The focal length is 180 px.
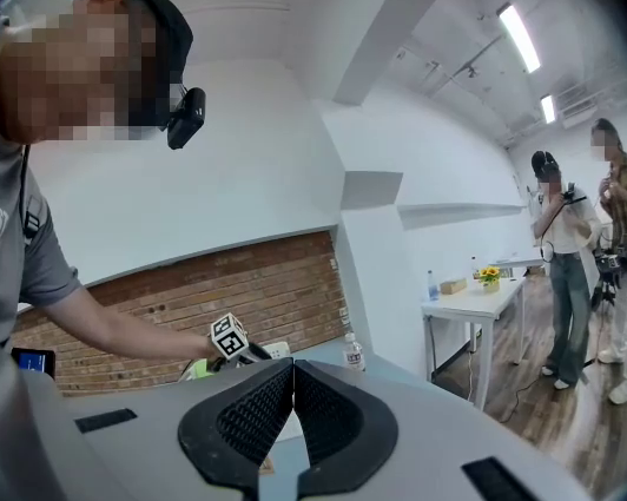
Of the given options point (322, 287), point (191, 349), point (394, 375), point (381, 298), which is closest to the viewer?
point (191, 349)

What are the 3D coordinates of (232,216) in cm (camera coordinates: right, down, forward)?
(-40.1, -17.9, 84.2)

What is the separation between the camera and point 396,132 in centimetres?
134.8

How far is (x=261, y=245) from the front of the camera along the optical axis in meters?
0.989

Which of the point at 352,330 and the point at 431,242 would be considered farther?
the point at 431,242

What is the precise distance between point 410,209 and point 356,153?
0.702 meters

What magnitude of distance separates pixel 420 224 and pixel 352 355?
1320mm

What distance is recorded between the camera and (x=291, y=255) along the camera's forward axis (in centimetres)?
103.6

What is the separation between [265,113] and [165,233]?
96.4 cm

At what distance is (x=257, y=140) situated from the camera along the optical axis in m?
0.958

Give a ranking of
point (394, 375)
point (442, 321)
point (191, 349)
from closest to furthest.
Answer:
1. point (191, 349)
2. point (394, 375)
3. point (442, 321)

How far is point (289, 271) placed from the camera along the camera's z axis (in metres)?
1.015

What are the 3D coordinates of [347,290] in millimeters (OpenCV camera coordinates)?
(205, 239, 1058)

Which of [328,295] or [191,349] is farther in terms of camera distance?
[328,295]

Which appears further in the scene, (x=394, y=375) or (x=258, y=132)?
(x=258, y=132)

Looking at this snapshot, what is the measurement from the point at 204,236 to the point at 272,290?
1.530ft

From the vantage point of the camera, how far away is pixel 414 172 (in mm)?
1306

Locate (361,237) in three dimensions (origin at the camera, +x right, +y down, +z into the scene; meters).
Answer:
(0.261, -0.073, 0.977)

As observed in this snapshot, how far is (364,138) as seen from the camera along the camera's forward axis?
0.926m

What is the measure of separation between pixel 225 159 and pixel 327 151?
55.2cm

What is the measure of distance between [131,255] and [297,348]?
1055mm

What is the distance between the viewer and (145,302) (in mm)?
717

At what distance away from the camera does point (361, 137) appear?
0.920 meters
